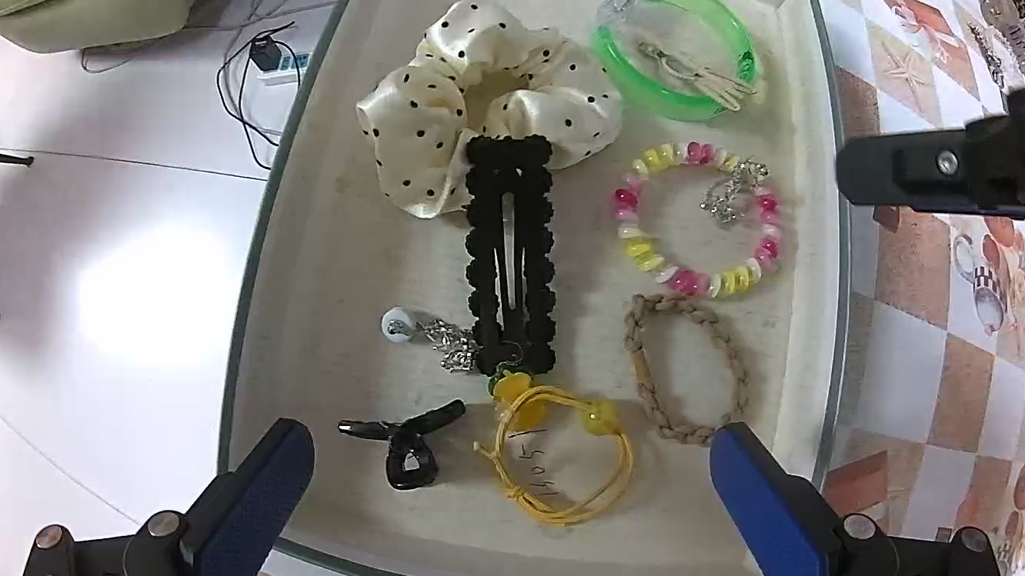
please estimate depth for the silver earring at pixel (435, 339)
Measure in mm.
168

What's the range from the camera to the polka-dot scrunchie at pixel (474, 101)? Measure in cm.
16.2

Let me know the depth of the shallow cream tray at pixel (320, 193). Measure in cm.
17.7

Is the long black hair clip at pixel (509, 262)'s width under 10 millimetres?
Nope

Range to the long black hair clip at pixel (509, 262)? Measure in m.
0.161

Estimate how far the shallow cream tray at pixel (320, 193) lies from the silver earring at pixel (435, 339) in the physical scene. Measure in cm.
7.5

